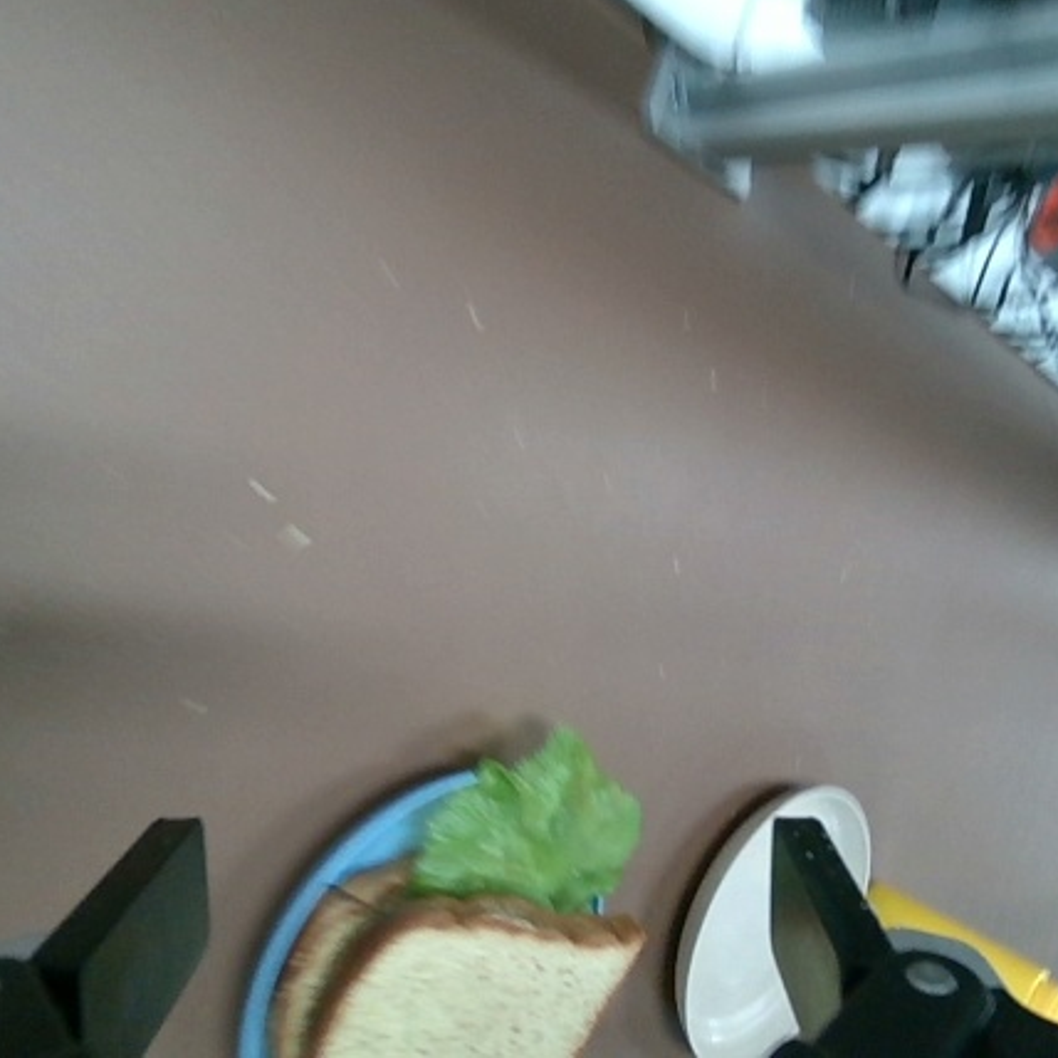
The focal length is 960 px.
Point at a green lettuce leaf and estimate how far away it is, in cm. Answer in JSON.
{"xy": [547, 834], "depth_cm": 47.4}
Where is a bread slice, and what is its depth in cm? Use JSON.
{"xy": [485, 977], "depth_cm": 44.0}
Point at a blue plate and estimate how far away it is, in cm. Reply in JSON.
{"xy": [386, 834], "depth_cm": 43.6}
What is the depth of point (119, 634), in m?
0.35
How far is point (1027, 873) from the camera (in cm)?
98.9
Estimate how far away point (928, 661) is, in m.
0.76
